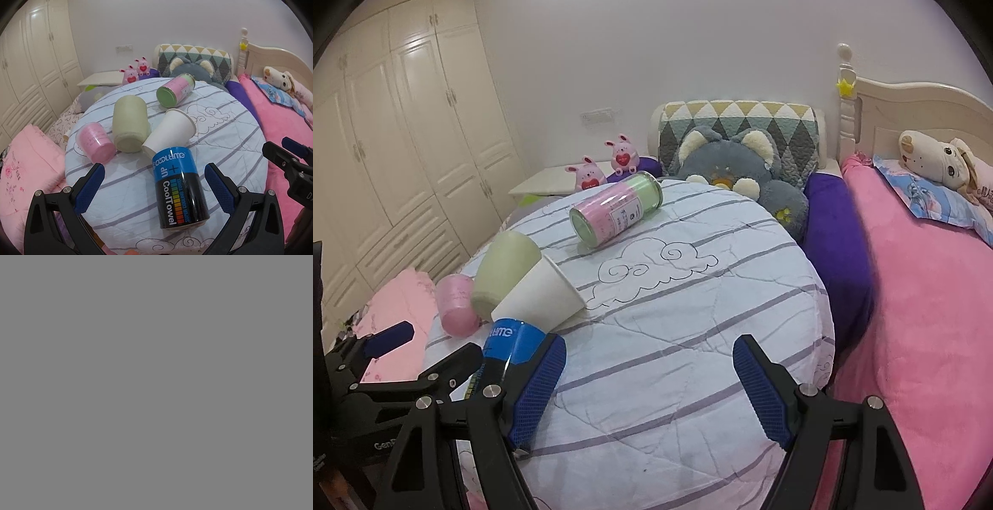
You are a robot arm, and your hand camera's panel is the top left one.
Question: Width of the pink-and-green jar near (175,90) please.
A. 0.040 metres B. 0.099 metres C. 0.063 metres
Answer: C

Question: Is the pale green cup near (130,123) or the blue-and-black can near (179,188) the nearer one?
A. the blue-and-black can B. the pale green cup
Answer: A

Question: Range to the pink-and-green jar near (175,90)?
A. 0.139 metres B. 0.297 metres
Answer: B

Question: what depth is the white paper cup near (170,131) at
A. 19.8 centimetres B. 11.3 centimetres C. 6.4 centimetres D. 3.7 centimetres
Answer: A

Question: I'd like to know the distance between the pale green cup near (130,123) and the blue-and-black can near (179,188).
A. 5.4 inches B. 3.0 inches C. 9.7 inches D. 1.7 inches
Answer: A

